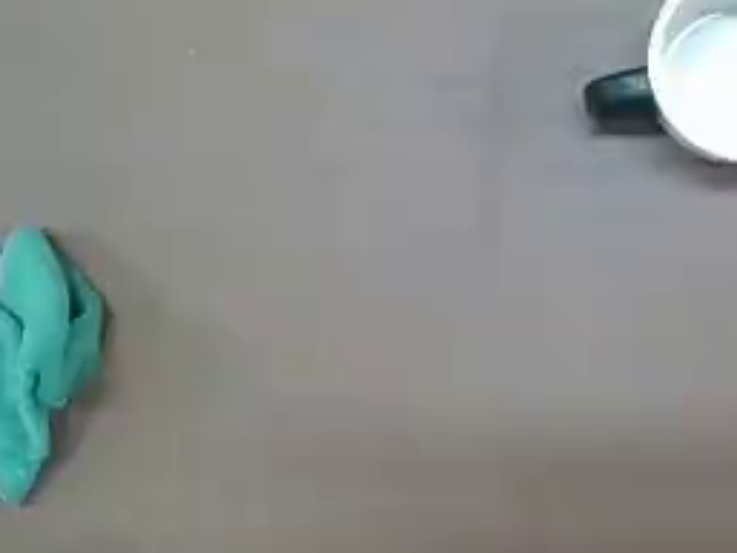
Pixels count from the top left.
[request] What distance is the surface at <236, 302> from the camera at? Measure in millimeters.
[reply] around 630 millimeters
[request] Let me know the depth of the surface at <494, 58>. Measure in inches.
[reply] around 23.4 inches
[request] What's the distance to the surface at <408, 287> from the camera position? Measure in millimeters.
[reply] around 610 millimeters
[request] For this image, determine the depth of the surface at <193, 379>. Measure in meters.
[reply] around 0.637 meters
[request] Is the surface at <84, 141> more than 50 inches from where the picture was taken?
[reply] no
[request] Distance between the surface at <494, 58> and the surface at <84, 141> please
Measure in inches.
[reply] around 9.2 inches
